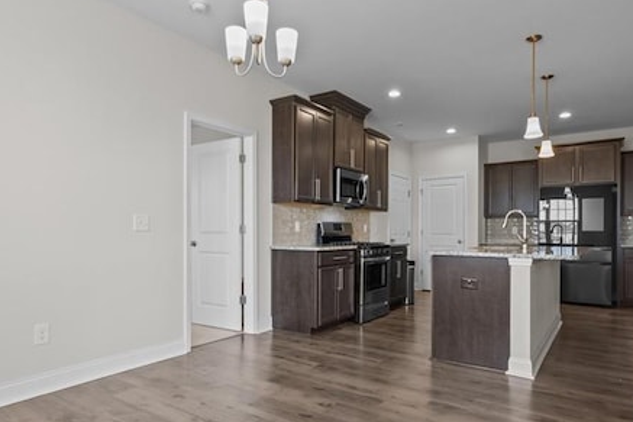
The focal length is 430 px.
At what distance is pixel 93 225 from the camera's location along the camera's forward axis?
3037 millimetres

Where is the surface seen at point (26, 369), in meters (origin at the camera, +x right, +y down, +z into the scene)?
(-1.81, 0.99, 2.62)

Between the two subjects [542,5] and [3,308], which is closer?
[3,308]

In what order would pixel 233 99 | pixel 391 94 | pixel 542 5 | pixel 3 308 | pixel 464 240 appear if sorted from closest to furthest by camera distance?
pixel 3 308 < pixel 542 5 < pixel 233 99 < pixel 391 94 < pixel 464 240

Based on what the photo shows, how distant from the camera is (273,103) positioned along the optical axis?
4650 millimetres

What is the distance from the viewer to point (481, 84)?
15.9 feet

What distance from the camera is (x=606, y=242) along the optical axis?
6.02 meters

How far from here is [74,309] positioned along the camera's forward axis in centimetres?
290

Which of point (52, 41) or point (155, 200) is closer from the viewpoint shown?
point (52, 41)

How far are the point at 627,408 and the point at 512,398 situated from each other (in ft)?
2.05

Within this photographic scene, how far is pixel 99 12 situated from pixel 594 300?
670 cm

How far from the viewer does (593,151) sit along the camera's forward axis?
6285 millimetres

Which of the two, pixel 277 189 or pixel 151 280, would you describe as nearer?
pixel 151 280

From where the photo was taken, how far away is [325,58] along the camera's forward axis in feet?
13.7

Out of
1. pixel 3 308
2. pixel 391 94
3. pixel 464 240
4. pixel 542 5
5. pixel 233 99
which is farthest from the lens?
pixel 464 240

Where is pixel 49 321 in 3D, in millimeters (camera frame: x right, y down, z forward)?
(-1742, 726, 2764)

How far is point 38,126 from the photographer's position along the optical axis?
2787 millimetres

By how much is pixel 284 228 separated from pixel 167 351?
1902 millimetres

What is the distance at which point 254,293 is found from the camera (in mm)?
4353

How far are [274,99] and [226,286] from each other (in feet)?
6.74

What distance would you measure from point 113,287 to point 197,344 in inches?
42.5

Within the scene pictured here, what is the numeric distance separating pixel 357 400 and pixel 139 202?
85.9 inches

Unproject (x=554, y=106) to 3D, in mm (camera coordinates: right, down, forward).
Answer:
(3022, -1308, 5529)
